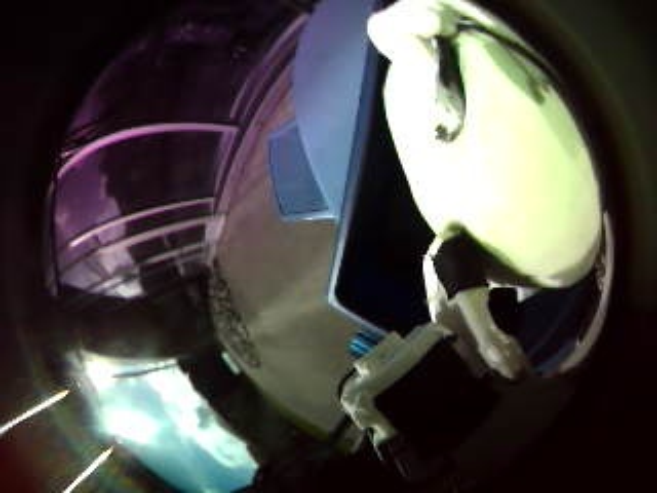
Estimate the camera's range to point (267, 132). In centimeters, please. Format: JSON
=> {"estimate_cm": 125.1}
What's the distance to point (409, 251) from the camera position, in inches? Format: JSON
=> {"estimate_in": 7.4}
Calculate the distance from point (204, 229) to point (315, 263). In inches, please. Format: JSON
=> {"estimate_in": 92.8}
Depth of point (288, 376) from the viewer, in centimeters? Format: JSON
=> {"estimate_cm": 315.2}
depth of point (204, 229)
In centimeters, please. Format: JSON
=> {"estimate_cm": 236.3}
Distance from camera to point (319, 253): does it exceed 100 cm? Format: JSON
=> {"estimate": true}
